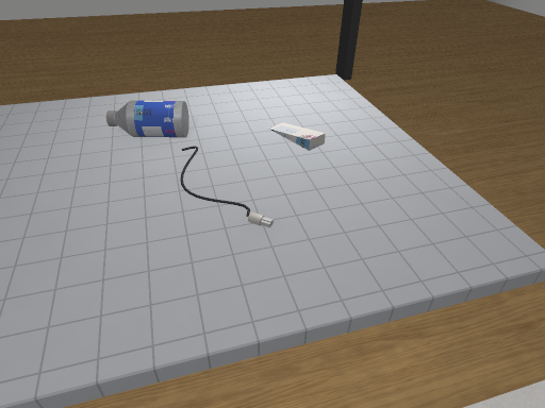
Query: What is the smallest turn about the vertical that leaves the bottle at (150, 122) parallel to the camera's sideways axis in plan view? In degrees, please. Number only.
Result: 0
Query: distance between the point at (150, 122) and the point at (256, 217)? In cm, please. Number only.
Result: 31
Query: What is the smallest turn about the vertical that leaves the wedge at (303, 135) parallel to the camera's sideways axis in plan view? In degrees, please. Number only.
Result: 49
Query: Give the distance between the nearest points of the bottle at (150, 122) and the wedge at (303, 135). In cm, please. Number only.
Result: 16
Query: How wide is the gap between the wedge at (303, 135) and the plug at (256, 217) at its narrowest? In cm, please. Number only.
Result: 22
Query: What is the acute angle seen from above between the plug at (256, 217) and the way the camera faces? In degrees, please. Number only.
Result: 65
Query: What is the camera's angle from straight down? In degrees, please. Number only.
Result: 52
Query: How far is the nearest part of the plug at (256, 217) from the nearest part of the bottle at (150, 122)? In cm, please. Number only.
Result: 26
